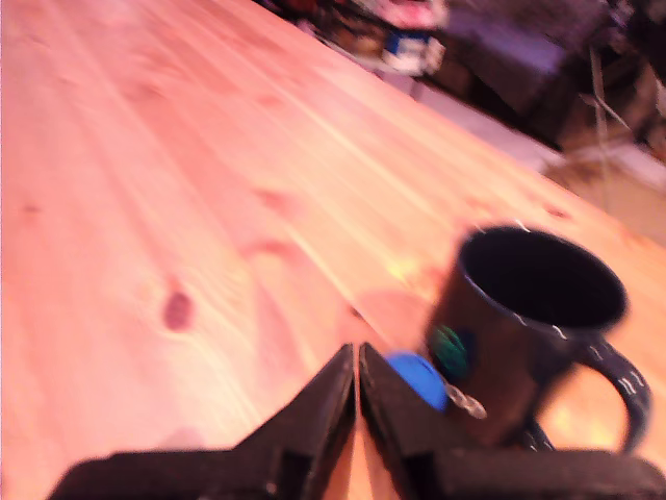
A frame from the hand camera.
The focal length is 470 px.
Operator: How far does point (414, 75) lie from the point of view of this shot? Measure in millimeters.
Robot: 2643 millimeters
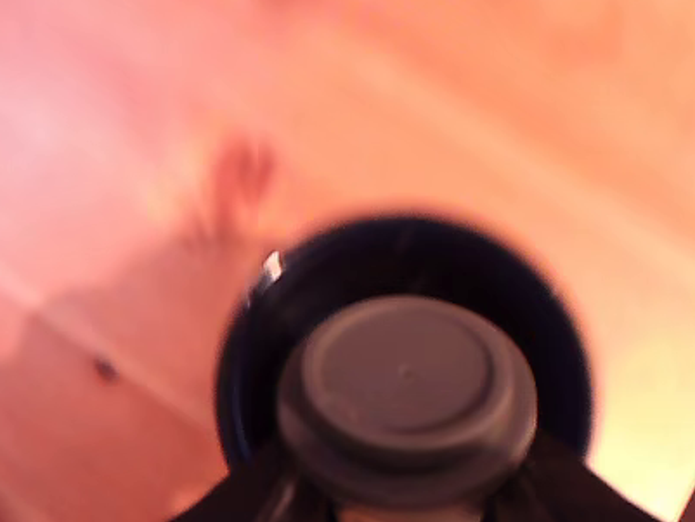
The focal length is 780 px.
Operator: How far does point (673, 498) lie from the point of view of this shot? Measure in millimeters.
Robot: 255 millimeters
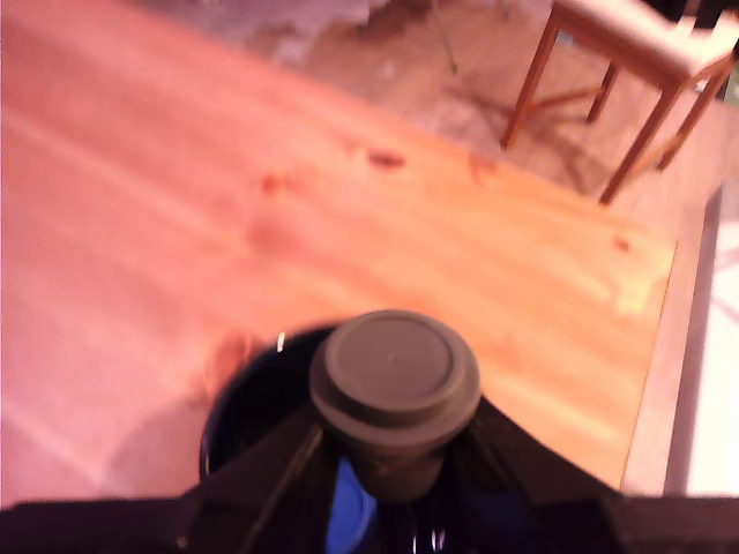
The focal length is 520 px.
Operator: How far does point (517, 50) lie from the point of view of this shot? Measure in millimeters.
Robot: 2189 millimeters
